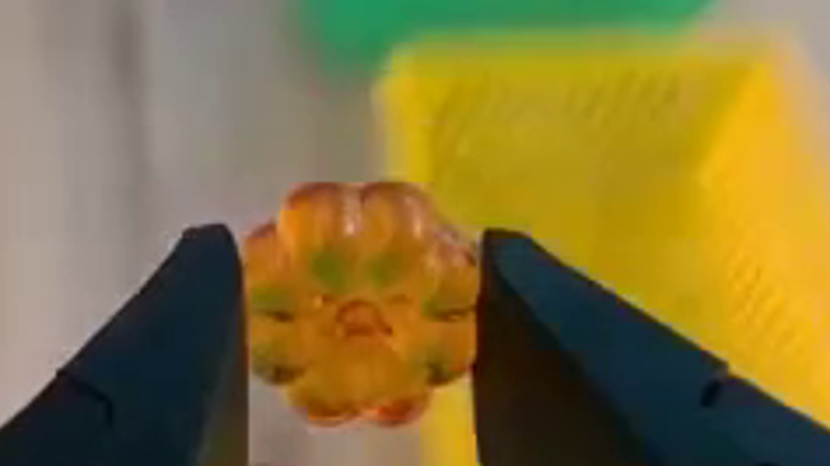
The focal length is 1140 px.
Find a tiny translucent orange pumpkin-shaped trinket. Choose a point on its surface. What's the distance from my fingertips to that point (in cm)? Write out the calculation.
Where the fingertips would meet: pixel (384, 277), depth: about 10.9 cm
Tiny translucent orange pumpkin-shaped trinket: pixel (358, 264), depth: about 9.5 cm
Forward = object depth - fingertip depth = 9.5 - 10.9 = -1.4 cm
Right of the fingertips: about -0.4 cm
Down from the fingertips: about -0.3 cm
Straight-line distance = sqrt(forward^2 + right^2 + down^2) = sqrt((-1.4)^2 + (-0.4)^2 + (-0.3)^2) = 1.5 cm
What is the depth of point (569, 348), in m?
0.08
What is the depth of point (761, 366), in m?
0.31
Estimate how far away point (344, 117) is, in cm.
38.1
